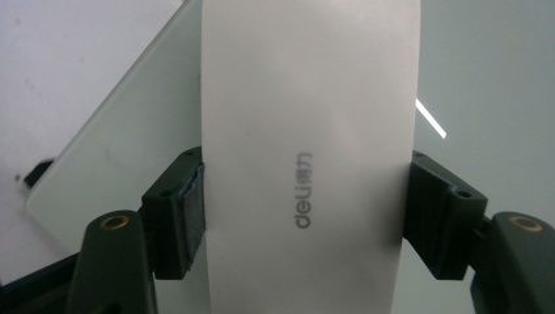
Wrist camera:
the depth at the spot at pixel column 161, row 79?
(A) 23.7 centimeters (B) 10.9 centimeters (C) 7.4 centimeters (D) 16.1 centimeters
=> B
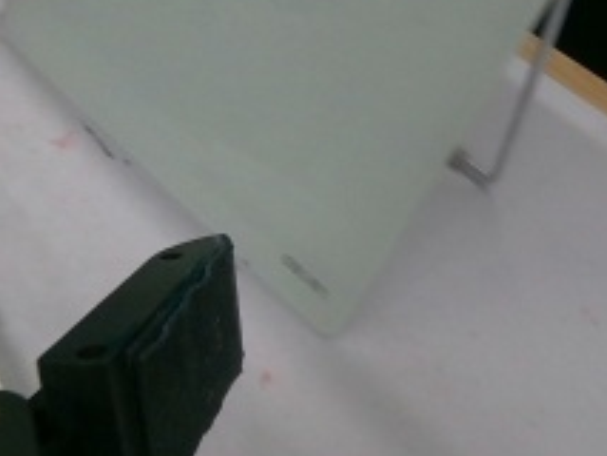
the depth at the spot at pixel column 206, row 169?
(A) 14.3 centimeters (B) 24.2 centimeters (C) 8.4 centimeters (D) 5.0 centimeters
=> B
